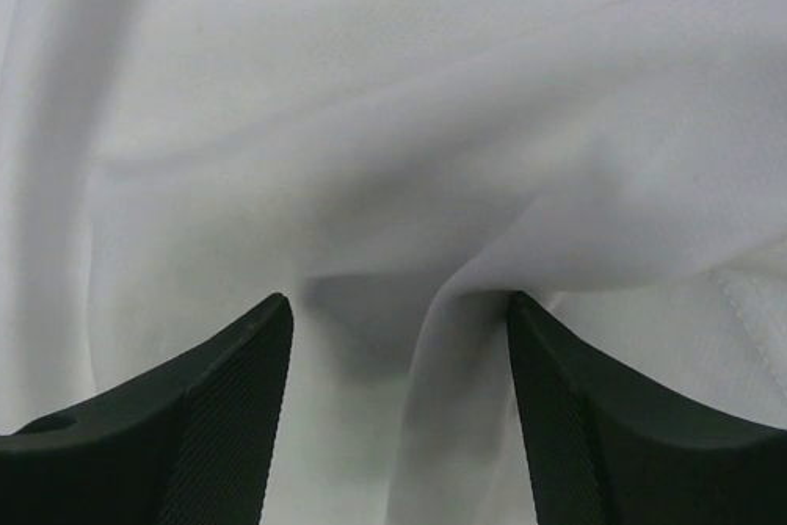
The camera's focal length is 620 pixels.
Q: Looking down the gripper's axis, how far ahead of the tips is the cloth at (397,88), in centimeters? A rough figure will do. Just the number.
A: 4
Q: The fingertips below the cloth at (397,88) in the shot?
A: yes
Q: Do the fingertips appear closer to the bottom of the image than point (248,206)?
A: yes
